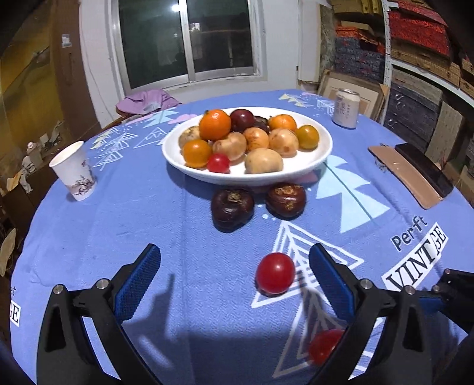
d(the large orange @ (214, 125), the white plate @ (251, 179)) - 9.8 centimetres.
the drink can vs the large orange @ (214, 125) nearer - The large orange.
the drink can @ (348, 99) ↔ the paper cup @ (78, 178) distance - 54.2 centimetres.
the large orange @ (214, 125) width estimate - 4.3 centimetres.
